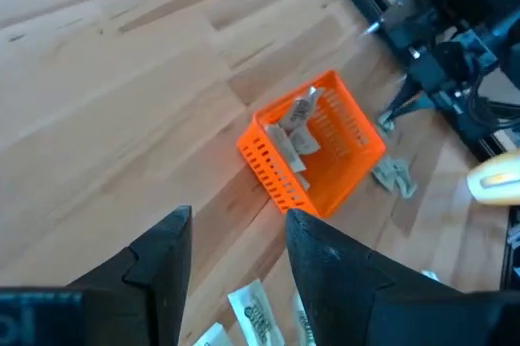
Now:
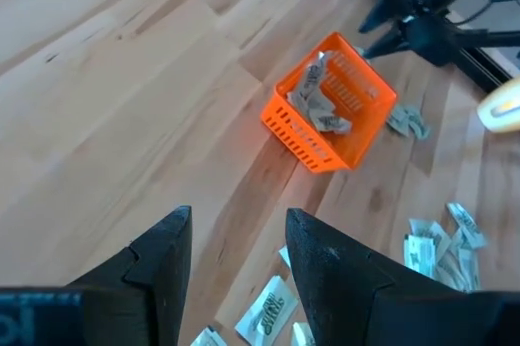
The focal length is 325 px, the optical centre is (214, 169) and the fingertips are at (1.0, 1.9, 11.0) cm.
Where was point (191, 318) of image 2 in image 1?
out of view
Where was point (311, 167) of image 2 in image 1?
[282, 207]
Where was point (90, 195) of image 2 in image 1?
[25, 195]
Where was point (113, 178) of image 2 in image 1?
[57, 180]
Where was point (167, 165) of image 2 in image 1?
[123, 176]
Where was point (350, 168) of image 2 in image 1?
[321, 216]
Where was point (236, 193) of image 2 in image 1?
[194, 220]
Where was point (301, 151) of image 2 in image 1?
[274, 188]
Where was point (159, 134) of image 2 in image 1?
[122, 141]
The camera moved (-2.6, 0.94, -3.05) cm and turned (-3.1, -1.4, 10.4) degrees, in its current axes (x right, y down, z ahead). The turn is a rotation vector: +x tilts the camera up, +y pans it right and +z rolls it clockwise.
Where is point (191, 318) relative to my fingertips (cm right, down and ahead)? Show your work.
In image 1: out of view, so can't triangulate
Estimated depth ≈ 26.1 cm
Right of the camera = (x − centre x) × depth ÷ focal length = (191 − 214) × 26.1 ÷ 325 = -1.8 cm
Down from the camera = (y − centre y) × depth ÷ focal length = (318 − 169) × 26.1 ÷ 325 = 12.0 cm
From the fingertips = (right, down, depth) − fingertips = (-1.8, 12.0, 26.1) − (1.0, 1.9, 11.0) = (-2.8, 10.1, 15.1) cm
Between the fingers? no
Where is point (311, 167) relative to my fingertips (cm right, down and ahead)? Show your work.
In image 1: (282, 207)
Lens distortion: small
Corrected for the turn = (282, 207) rotated by (3.1, 1.4, -10.4) degrees = (294, 176)
Shift in x = 294 − 311 = -17 px
Pixels from centre = 294 − 214 = 80 px
Depth = (focal length × move right − pixels from centre × move ahead) ÷ shift = (325 × (-2.6) − 80 × (-3.05)) ÷ (-17) = (-845 − (-244)) ÷ (-17) = -601 ÷ (-17) = 35.4 cm
Right of the camera = (x − centre x) × depth ÷ focal length = (311 − 214) × 35.4 ÷ 325 = 10.6 cm
Down from the camera = (y − centre y) × depth ÷ focal length = (167 − 169) × 35.4 ÷ 325 = -0.2 cm
From the fingertips = (right, down, depth) − fingertips = (10.6, -0.2, 35.4) − (1.0, 1.9, 11.0) = (9.6, -2.1, 24.4) cm
Between the fingers? no
